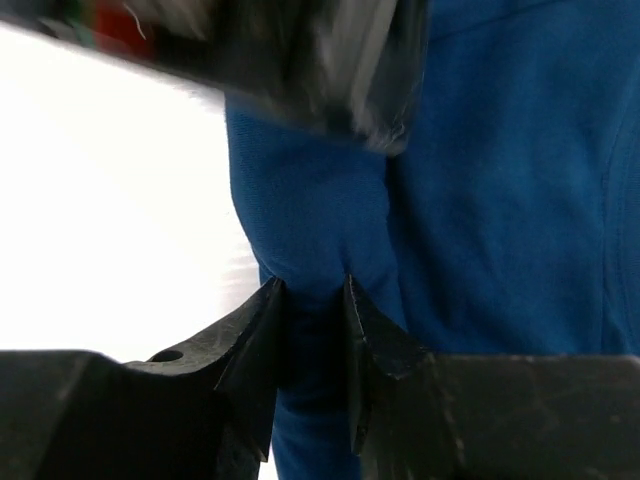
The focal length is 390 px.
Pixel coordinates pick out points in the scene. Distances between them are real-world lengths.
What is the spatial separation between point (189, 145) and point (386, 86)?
0.359 feet

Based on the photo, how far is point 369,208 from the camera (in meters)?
0.139

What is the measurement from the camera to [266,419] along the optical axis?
10.4 centimetres

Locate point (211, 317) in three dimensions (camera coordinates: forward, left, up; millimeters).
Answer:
(175, 52, -35)

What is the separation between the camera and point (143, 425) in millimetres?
44

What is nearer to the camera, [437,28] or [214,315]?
[437,28]

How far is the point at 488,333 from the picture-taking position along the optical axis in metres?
0.159

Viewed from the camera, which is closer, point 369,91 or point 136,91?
point 369,91

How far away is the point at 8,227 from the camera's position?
17.8 cm

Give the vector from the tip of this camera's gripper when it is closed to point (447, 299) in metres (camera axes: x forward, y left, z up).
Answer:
(0.009, -0.053, -0.006)

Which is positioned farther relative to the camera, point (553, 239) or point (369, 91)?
point (553, 239)

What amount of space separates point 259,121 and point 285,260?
1.72 inches

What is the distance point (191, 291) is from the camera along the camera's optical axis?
175 mm

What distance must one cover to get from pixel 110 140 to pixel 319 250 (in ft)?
0.370

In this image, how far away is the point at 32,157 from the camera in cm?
17.5

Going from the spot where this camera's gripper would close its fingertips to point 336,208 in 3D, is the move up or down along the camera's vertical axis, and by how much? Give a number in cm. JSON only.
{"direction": "up", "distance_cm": 2.8}

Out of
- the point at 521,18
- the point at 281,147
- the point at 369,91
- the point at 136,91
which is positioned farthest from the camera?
the point at 136,91

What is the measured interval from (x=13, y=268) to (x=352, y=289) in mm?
163

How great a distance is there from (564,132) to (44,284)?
233 millimetres

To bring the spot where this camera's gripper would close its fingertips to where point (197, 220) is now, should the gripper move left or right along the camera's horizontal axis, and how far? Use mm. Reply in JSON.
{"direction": "left", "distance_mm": 52}

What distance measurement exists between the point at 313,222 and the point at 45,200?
0.133 metres

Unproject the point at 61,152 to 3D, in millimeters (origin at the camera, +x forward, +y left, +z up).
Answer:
(173, 119, 38)

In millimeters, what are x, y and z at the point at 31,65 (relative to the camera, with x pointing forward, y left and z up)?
(171, 130, 76)

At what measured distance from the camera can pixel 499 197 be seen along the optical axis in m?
0.152

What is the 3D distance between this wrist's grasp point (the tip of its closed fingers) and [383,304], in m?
0.027

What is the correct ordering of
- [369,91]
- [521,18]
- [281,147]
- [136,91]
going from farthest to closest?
[136,91], [521,18], [281,147], [369,91]

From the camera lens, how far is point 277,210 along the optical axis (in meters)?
0.124
